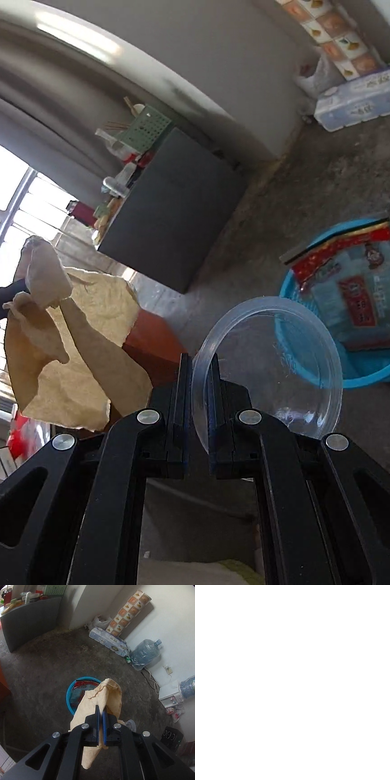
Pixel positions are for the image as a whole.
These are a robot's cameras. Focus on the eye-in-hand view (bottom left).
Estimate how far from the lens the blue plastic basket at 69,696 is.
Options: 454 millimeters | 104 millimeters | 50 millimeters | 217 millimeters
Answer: 454 millimeters
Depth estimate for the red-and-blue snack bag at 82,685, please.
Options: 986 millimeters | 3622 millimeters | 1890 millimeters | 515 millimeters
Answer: 515 millimeters
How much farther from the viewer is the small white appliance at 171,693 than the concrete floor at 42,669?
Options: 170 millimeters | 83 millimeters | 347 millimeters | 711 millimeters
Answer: 347 millimeters
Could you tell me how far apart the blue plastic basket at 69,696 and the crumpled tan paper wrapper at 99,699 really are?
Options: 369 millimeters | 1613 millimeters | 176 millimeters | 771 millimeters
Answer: 369 millimeters
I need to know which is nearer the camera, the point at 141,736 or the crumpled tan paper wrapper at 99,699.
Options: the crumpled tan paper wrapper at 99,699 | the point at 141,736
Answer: the point at 141,736
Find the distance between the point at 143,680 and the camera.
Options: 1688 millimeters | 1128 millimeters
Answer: 1128 millimeters
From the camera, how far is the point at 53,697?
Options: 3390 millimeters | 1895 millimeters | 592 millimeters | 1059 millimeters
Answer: 592 millimeters
